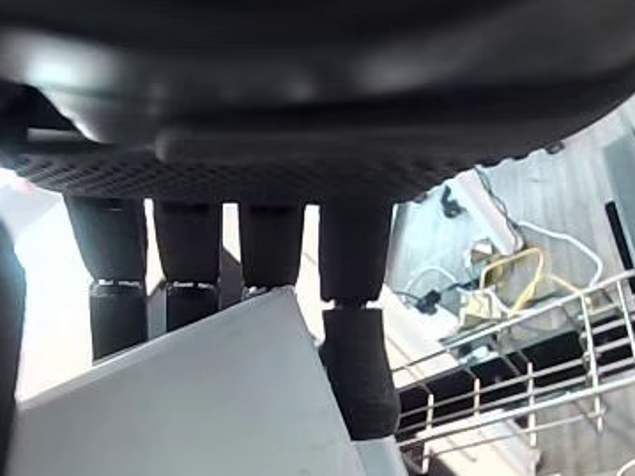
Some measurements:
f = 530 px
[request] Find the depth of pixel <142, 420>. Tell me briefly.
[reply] The camera is 7.4 cm from pixel <142, 420>.
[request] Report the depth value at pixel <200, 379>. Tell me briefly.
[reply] 8.1 cm or so.
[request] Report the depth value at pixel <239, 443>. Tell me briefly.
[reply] The camera is 7.9 cm from pixel <239, 443>.
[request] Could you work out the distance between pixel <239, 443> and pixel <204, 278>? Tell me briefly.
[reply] My estimate is 6.8 cm.
